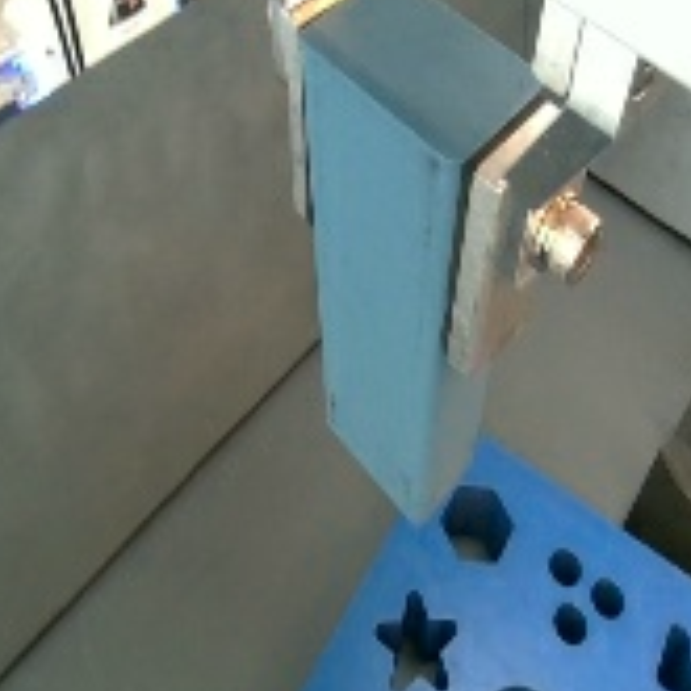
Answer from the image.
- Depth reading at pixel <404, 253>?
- 13.4 cm
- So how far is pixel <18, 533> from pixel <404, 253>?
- 35.9 cm
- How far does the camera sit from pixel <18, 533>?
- 40.3 cm
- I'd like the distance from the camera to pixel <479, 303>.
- 12.6 cm
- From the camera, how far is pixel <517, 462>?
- 41.3 cm
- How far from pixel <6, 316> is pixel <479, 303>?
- 36.3 cm
